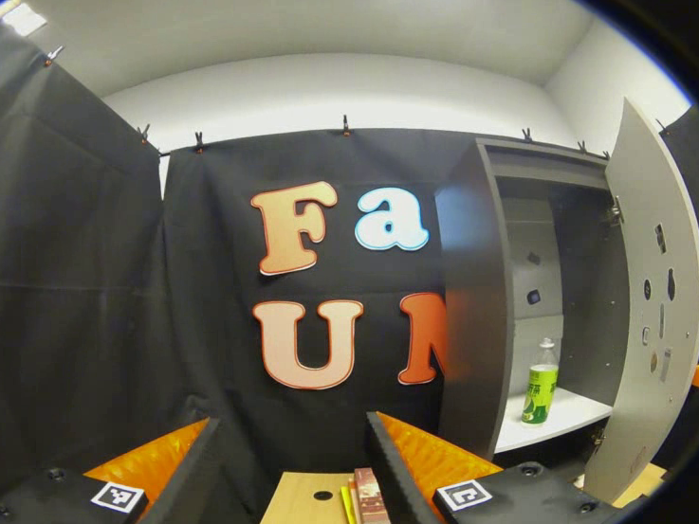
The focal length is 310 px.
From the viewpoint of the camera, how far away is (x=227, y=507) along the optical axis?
2.251 ft

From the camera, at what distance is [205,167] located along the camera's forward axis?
100.6 centimetres

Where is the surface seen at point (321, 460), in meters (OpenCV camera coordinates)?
(-0.062, 0.771, 0.830)

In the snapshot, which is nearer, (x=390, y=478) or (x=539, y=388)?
(x=390, y=478)

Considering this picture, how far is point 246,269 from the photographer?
3.098 ft

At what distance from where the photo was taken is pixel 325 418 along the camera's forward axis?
85.9 centimetres

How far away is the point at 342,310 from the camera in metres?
0.919

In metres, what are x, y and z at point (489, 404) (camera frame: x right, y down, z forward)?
(0.279, 0.290, 0.470)

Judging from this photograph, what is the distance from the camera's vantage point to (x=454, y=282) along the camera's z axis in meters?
0.725

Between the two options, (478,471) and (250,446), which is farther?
(250,446)

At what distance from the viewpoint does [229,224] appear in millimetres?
963

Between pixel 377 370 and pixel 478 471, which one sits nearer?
pixel 478 471

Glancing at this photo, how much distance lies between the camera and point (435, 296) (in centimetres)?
90.9

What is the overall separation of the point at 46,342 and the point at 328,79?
169.5cm

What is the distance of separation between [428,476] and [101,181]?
874 millimetres

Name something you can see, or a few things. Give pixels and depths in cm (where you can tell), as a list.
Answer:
- grey cabinet [480, 316]: 56.7 cm
- green bottle [540, 394]

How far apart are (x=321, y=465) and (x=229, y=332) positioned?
63.4 centimetres

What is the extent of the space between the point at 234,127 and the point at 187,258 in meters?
0.649
